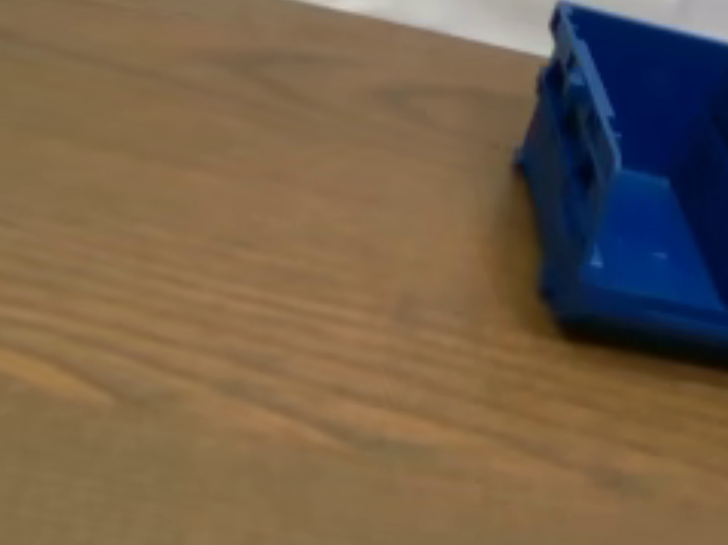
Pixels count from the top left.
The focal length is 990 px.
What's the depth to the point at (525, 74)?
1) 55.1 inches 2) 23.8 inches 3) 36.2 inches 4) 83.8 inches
2
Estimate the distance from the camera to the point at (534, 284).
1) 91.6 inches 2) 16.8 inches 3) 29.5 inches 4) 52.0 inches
2
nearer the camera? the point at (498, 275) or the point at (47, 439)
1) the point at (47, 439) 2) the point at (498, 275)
1
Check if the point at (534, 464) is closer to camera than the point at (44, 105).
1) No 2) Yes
2
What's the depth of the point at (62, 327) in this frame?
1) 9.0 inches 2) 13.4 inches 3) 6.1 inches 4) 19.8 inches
2
